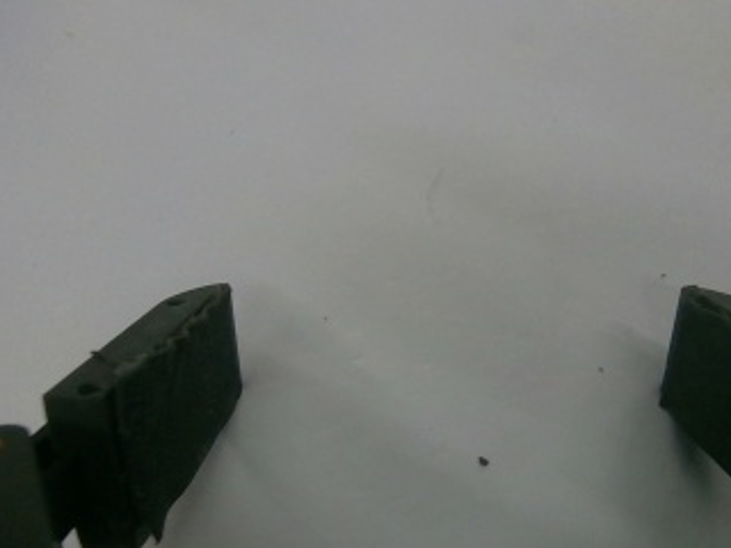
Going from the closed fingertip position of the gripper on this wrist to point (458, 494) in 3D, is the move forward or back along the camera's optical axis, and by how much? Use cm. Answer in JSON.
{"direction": "back", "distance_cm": 2.2}

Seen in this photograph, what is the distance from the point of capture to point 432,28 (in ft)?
0.476

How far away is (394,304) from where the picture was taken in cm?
10.8

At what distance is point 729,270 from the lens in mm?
107

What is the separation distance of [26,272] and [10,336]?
0.051 feet

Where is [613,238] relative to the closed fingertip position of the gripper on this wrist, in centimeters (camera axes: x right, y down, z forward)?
(4.1, -1.7, 0.1)

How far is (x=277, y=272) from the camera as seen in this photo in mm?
114

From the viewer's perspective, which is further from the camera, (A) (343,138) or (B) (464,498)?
(A) (343,138)

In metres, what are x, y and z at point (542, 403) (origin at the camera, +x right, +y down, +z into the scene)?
(0.035, 0.026, 0.096)

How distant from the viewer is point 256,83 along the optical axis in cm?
14.0

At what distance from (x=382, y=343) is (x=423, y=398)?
0.014 meters

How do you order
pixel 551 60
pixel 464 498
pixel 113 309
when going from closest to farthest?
pixel 464 498 → pixel 113 309 → pixel 551 60

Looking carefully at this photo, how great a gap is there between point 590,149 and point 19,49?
167 millimetres

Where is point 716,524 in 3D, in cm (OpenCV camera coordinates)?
(6.3, 4.5, 8.3)

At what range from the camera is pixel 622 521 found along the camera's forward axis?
0.283 feet

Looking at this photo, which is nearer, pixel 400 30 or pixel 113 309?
pixel 113 309

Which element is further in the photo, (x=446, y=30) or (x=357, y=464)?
(x=446, y=30)

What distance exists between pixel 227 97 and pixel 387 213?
0.058m

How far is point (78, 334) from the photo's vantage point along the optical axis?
4.24 inches

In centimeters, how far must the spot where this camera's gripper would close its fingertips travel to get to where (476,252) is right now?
1.6

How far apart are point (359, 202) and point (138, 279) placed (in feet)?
0.174

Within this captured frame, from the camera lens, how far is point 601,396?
97 mm

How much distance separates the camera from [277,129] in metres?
0.133

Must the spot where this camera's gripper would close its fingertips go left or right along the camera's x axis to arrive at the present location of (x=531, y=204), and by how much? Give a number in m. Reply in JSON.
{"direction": "right", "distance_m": 0.023}

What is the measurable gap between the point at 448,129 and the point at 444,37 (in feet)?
0.113

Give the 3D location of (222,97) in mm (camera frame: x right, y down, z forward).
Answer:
(-39, -49, 139)

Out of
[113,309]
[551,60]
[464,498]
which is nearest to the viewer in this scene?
[464,498]
